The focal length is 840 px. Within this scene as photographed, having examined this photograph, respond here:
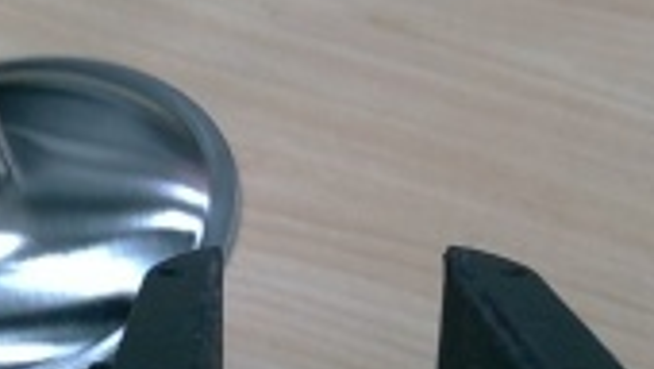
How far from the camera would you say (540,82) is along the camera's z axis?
298mm

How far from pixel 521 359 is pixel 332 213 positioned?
0.583ft

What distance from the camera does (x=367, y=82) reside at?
29.7 cm

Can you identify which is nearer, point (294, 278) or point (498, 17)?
point (294, 278)

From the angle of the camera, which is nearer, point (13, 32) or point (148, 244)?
point (148, 244)

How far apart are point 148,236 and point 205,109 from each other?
63 millimetres

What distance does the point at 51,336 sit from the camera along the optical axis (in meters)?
0.219

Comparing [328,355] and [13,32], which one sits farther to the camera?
[13,32]

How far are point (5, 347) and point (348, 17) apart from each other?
17.8cm

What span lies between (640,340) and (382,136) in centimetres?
10.2

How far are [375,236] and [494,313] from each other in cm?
16.1

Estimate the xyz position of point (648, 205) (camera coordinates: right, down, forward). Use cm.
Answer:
(9.6, 0.7, 25.9)

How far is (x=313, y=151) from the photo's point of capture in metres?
0.274

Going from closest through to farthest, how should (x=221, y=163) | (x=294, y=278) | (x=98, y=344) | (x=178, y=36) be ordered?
(x=98, y=344) < (x=294, y=278) < (x=221, y=163) < (x=178, y=36)

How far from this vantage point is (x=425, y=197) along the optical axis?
260 millimetres

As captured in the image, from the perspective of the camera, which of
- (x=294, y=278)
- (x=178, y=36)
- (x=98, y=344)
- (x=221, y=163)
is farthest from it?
(x=178, y=36)

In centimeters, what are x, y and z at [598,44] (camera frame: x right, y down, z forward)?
(9.6, -5.0, 31.3)

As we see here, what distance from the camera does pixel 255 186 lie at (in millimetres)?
263

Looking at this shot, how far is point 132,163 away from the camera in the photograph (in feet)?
0.851

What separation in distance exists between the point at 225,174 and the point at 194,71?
5.7cm

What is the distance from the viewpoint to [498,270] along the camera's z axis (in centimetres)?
9.8

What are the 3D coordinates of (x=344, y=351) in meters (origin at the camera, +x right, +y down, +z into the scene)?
(0.004, 0.045, 0.221)

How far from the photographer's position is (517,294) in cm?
9.1
